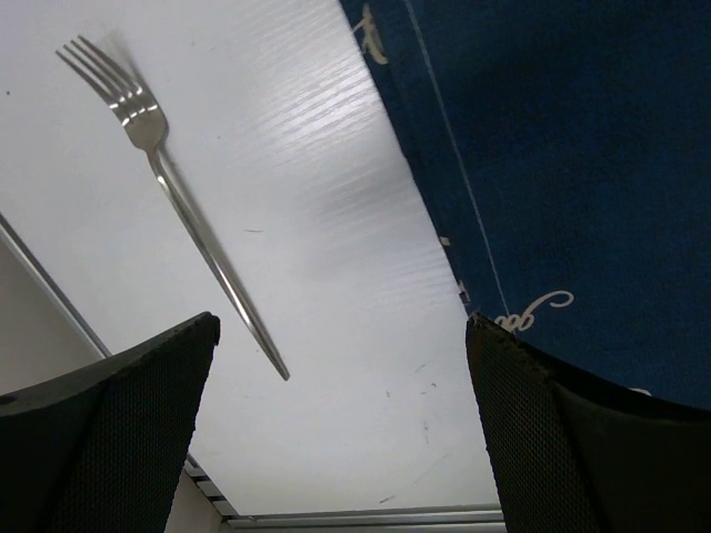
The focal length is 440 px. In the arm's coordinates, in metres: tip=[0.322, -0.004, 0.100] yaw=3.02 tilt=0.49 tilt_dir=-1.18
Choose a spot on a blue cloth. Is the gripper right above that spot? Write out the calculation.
Blue cloth: at (551, 121)
Going straight down, the gripper lands at: (389, 228)
Gap right in the image ≈ 0.069 m
Gap up in the image ≈ 0.058 m
Image right, in the arm's axes = (cos(yaw), sin(yaw)) = (cos(3.02), sin(3.02)) = (-0.993, 0.121)
Image up, in the arm's axes = (-sin(yaw), cos(yaw)) = (-0.121, -0.993)
Move = gap right · image right + gap up · image up = 0.069 · (-0.993, 0.121) + 0.058 · (-0.121, -0.993) = (-0.076, -0.049) m
New position = tip + move = (0.322, -0.004) + (-0.076, -0.049) = (0.246, -0.053) m
Distance to move = √((-0.076)² + (-0.049)²) = 0.090 m
Lined up (within 0.02 m)? 0.090 ≥ 0.02, so no
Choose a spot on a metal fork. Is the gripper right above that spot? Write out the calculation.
Metal fork: at (131, 102)
Going straight down, the gripper lands at: (389, 228)
Gap right in the image ≈ -0.140 m
Gap up in the image ≈ 0.059 m
Image right, in the arm's axes = (cos(yaw), sin(yaw)) = (cos(3.02), sin(3.02)) = (-0.993, 0.121)
Image up, in the arm's axes = (-sin(yaw), cos(yaw)) = (-0.121, -0.993)
Move = gap right · image right + gap up · image up = -0.140 · (-0.993, 0.121) + 0.059 · (-0.121, -0.993) = (0.132, -0.076) m
New position = tip + move = (0.322, -0.004) + (0.132, -0.076) = (0.454, -0.080) m
Distance to move = √(0.132² + (-0.076)²) = 0.152 m
Lined up (within 0.02 m)? 0.152 ≥ 0.02, so no
